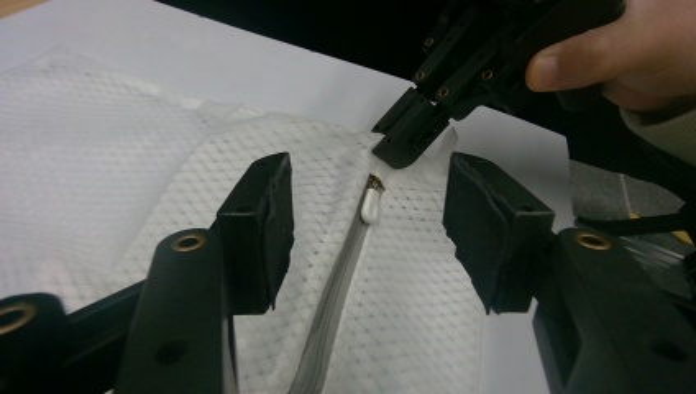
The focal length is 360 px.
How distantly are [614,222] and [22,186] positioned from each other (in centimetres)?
137.0

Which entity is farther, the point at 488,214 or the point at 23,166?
the point at 23,166

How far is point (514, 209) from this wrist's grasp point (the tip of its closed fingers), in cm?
4.3

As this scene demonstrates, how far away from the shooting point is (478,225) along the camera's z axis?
0.301 ft

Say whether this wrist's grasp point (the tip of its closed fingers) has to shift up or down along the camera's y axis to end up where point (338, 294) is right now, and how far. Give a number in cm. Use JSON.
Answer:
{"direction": "down", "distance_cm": 5.0}

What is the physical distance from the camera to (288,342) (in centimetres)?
17.0

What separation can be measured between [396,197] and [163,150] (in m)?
0.157

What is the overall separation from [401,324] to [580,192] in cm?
138.6

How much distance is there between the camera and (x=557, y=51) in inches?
6.44

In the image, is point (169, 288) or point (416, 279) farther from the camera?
point (416, 279)

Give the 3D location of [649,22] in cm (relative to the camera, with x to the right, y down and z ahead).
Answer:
(13.4, -7.8, 15.7)

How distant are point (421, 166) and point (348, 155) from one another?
0.058m

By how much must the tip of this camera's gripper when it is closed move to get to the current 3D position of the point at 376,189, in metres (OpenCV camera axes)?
(0.007, -0.007, 0.101)

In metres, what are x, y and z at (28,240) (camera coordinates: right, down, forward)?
(-0.166, 0.022, 0.183)

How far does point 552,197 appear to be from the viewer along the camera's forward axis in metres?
0.270

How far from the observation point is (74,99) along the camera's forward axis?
0.836ft

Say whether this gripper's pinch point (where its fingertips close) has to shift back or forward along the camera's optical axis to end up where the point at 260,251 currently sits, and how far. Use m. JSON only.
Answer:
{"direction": "back", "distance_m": 0.032}

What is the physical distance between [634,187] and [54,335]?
1735 mm

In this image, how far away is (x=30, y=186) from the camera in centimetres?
20.4

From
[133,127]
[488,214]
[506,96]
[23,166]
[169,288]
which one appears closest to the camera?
[169,288]

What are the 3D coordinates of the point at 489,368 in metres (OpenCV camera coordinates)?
(0.072, 0.087, 0.180)

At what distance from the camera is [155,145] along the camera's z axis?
238mm

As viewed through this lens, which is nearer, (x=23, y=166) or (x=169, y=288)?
(x=169, y=288)

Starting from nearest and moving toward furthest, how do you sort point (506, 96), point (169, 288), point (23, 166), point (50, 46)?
point (169, 288)
point (506, 96)
point (23, 166)
point (50, 46)

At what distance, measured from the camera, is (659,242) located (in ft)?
3.787

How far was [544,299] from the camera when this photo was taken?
0.249 feet

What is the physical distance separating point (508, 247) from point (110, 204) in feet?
0.700
